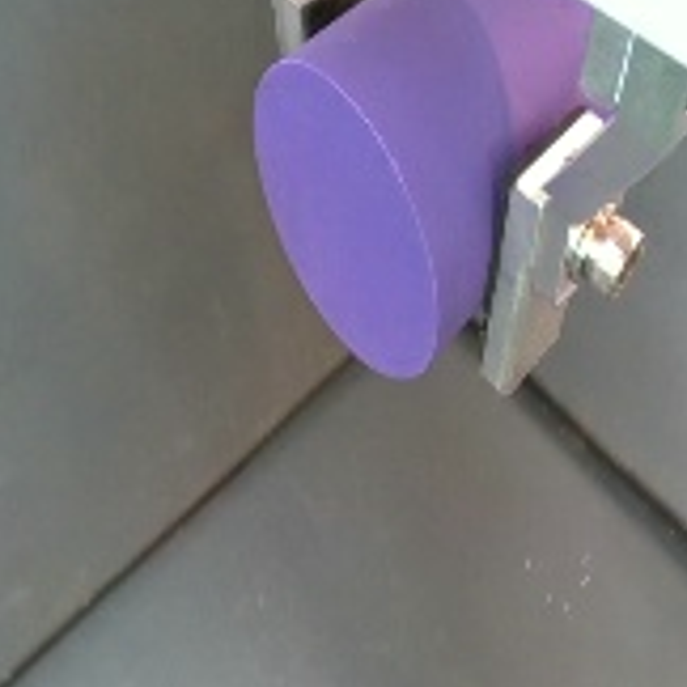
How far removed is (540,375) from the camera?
0.31 meters

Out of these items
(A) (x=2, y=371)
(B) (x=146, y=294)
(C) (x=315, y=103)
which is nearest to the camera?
(C) (x=315, y=103)

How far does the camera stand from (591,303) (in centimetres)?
29.5

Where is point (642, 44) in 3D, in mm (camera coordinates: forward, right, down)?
(91, 41, -31)

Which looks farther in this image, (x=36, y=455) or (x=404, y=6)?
(x=36, y=455)

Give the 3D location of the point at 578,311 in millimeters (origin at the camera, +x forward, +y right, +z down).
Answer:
(298, 107, -11)

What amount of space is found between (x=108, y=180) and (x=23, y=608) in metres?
0.13

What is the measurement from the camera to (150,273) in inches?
10.77

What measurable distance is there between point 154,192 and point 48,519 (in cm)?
10.4

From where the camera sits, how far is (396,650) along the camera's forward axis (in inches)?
10.16

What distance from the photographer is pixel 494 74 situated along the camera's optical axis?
121 mm

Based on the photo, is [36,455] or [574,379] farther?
[574,379]

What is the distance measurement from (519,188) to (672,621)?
21.2 centimetres

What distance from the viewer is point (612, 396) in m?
0.29

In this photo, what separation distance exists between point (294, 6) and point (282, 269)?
0.17 m

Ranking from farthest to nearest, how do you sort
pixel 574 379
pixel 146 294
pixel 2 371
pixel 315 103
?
pixel 574 379 → pixel 146 294 → pixel 2 371 → pixel 315 103

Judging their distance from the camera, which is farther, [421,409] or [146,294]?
[421,409]

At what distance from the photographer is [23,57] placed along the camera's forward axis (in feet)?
0.82

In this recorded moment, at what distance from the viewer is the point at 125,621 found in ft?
0.88

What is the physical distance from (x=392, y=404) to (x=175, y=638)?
123 mm

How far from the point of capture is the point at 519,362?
128 mm

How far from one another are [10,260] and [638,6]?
0.769 ft

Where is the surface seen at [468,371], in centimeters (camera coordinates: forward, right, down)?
(32.3, 6.1, 1.0)
